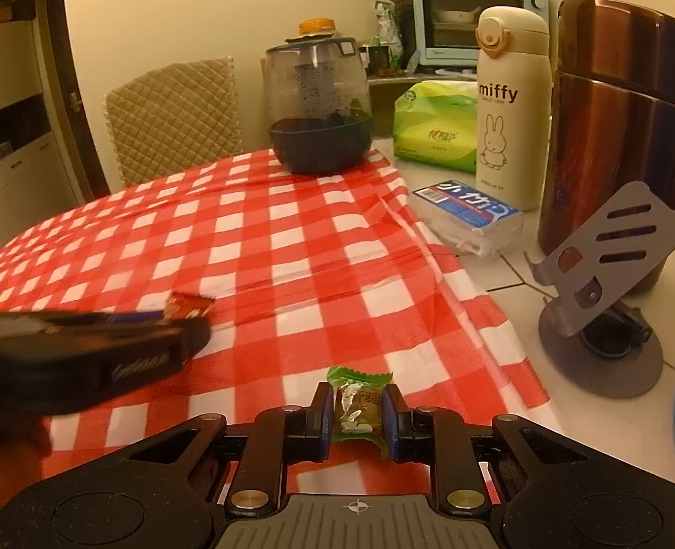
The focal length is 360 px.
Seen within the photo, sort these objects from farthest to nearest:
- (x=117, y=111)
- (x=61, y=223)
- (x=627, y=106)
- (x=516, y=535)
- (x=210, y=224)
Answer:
1. (x=117, y=111)
2. (x=61, y=223)
3. (x=210, y=224)
4. (x=627, y=106)
5. (x=516, y=535)

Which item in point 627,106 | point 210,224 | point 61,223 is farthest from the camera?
point 61,223

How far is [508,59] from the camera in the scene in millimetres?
237

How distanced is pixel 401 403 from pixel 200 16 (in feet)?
4.509

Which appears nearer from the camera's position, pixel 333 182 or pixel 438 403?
pixel 438 403

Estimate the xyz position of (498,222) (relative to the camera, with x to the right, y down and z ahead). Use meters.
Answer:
(0.114, -0.039, 0.243)

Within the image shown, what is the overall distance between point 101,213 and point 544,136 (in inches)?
22.63

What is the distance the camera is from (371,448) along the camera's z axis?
0.150m

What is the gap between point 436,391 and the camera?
16.9 cm

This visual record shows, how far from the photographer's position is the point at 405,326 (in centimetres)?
20.6

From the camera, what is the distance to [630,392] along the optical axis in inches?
5.72

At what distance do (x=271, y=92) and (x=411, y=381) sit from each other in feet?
1.180

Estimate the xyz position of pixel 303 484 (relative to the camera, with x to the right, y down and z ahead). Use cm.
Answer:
(-1.6, 9.0, 14.0)

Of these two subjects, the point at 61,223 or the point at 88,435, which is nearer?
the point at 88,435

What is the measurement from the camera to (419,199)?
0.286m

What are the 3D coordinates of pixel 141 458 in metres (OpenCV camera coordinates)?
(-0.045, 0.040, 0.066)

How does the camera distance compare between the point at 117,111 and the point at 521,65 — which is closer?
the point at 521,65

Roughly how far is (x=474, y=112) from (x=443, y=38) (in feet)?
2.420

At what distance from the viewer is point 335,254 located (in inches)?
10.77

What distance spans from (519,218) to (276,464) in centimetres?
25.3

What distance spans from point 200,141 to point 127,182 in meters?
0.278

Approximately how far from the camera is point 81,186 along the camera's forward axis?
101.93 inches

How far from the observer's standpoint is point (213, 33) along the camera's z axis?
1021mm
